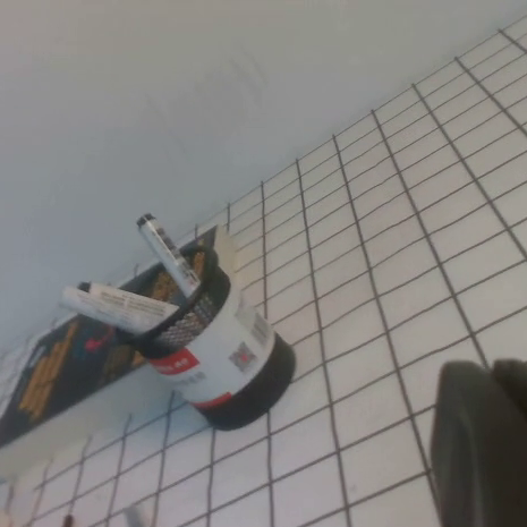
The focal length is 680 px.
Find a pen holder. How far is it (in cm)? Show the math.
Position in the image: (220, 354)
Opposite edges: (171, 384), (250, 306)
Span in the image = √((250 − 171)² + (384 − 306)²) = 111 px
Real span ≈ 7.6 cm
Distance from the camera = focal length × real span ÷ span in the image = 680 × 7.6 ÷ 111 = 46.6 cm
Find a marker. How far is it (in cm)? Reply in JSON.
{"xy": [161, 244], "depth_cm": 46.4}
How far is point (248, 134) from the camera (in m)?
0.770
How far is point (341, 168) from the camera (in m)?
0.683
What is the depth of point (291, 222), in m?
0.662
